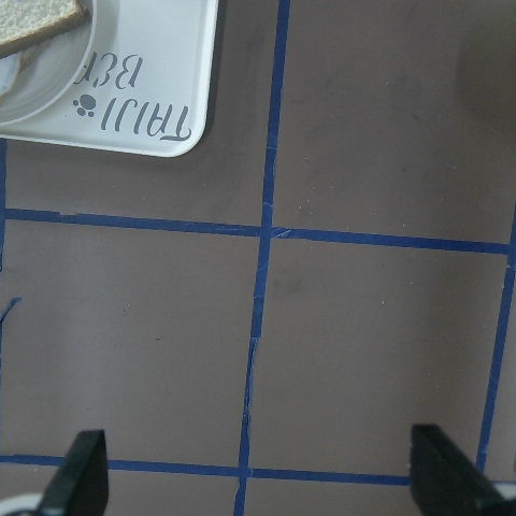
Before approaching the tray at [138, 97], how far must I move horizontally and vertically to be lined up? (in centimetres) No need to be exact. Use a full sentence.
Move 8 cm to the left and 17 cm up to align with the tray.
Tell me how much farther the gripper must advance to line up with the tray. (in centimetres) No need to be exact. Tell me briefly.
About 31 cm, forward only.
